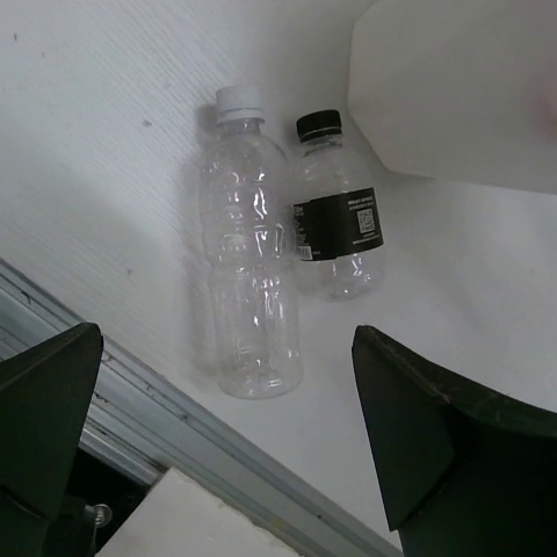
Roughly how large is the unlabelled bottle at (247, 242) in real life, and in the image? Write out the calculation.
Physical span ≈ 20.8 cm
Endpoints: (236, 86), (259, 397)
Span in pixels = √((259 - 236)² + (397 - 86)²) = 312 px
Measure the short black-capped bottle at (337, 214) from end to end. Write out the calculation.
Physical span ≈ 13.4 cm
Endpoints: (330, 110), (343, 299)
Span in pixels = √((343 - 330)² + (299 - 110)²) = 189 px
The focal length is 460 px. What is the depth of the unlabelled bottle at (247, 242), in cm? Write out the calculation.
Distance from the camera = focal length · physical span / span in pixels = 460 · 20.8 / 312 = 30.7 cm
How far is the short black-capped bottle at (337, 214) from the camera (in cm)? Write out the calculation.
Distance from the camera = focal length · physical span / span in pixels = 460 · 13.4 / 189 = 32.6 cm
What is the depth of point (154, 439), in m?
0.360
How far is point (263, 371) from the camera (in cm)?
31.8
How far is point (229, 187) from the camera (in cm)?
30.8
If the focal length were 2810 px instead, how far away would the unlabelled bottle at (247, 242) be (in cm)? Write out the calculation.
Distance from the camera = focal length · physical span / span in pixels = 2810 · 20.8 / 312 = 187.3 cm
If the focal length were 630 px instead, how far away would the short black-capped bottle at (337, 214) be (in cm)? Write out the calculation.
Distance from the camera = focal length · physical span / span in pixels = 630 · 13.4 / 189 = 44.7 cm
